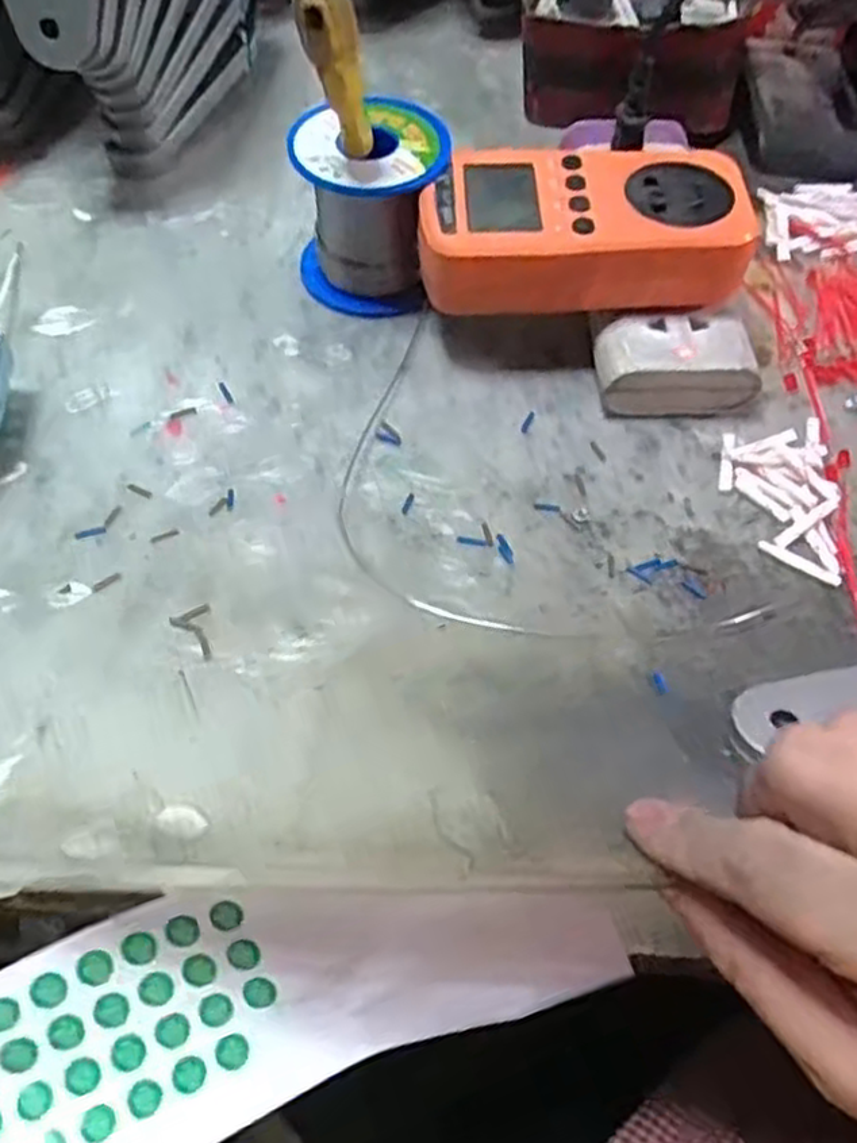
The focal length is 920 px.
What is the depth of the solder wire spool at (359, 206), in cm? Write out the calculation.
Edge pixels: (369, 94), (369, 318)
Real span ≈ 9.7 cm
Span in pixels = 318 - 94 = 224 px
Depth = focal length · real span / span in pixels = 920 · 9.7 / 224 = 39.8 cm
